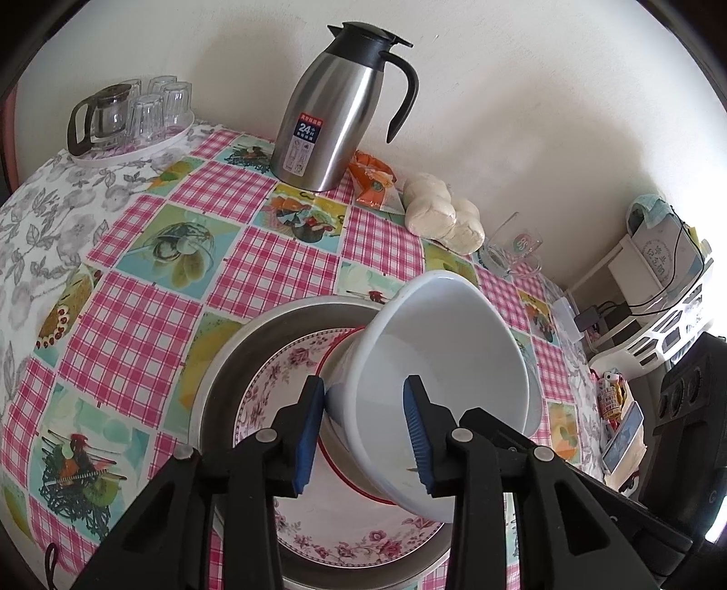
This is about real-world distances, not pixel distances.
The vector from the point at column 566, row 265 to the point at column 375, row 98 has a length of 27.5 inches.
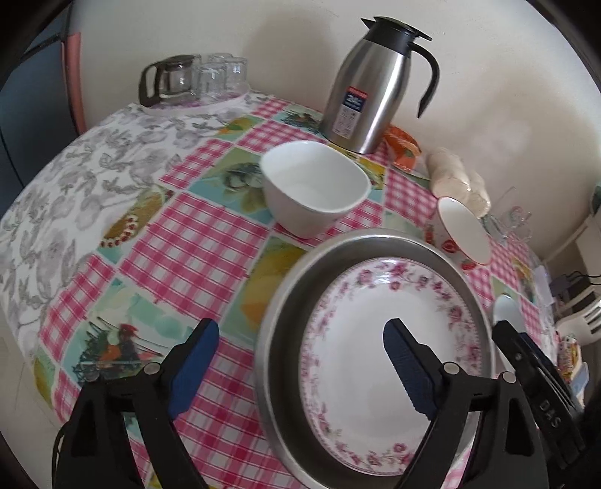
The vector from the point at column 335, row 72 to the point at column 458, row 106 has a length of 11.7 inches.
